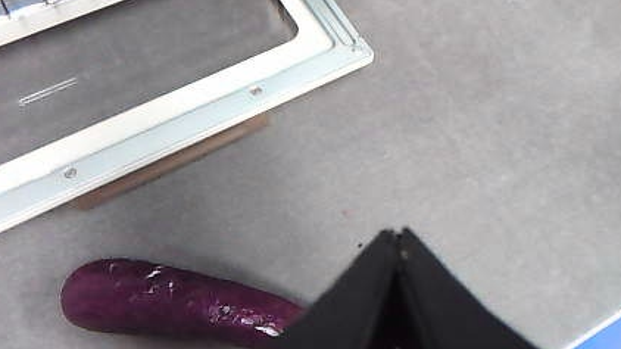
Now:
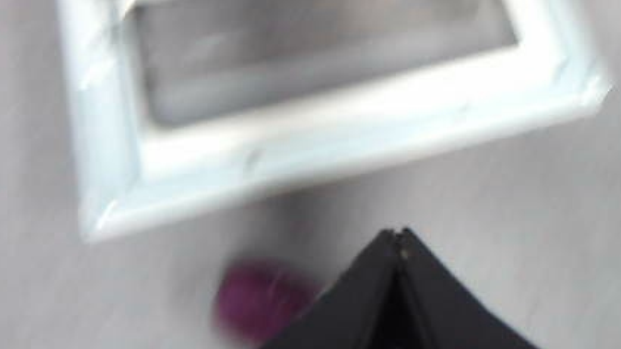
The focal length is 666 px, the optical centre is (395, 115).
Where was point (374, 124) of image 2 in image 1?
[181, 119]
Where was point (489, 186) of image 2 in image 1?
[302, 154]
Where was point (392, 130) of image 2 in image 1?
[197, 119]
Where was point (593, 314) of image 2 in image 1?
hidden
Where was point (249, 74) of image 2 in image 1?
[64, 111]
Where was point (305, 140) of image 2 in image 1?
[120, 146]
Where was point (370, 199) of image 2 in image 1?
[197, 190]
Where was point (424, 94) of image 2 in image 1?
[221, 85]
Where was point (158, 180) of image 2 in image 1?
out of view
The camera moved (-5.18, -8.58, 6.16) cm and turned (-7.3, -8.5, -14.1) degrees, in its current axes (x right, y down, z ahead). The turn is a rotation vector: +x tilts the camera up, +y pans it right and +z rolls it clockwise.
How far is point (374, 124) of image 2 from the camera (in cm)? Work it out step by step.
In image 1: (181, 119)
Lens distortion: small
Without the rotation = (181, 119) rotated by (7.3, 8.5, 14.1) degrees = (299, -4)
Parallax in y = -4 - 124 = -128 px
Pixels from centre = -4 - 115 = -119 px
Depth = (focal length × move down - pixels from centre × move ahead) / parallax = (666 × (-8.58) - (-119) × 6.16) / (-128) = (-5714.28 - (-733.04)) / (-128) = -4981.24 / (-128) = 38.9 cm
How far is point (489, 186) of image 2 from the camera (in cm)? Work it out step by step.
In image 1: (302, 154)
Lens distortion: small
Without the rotation = (302, 154) rotated by (7.3, 8.5, 14.1) degrees = (404, 58)
Parallax in y = 58 - 186 = -128 px
Pixels from centre = 58 - 115 = -57 px
Depth = (focal length × move down - pixels from centre × move ahead) / parallax = (666 × (-8.58) - (-57) × 6.16) / (-128) = (-5714.28 - (-351.12)) / (-128) = -5363.16 / (-128) = 41.9 cm
